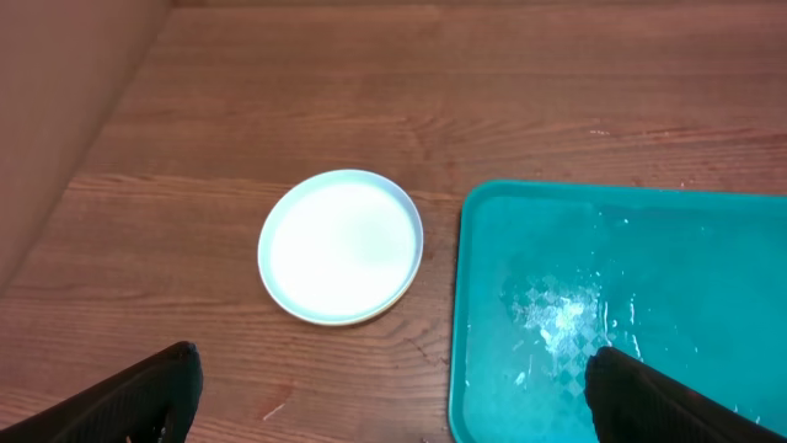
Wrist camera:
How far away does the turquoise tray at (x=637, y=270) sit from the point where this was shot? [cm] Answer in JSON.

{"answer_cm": 42}

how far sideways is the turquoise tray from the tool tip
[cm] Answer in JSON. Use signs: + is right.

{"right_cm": 26}

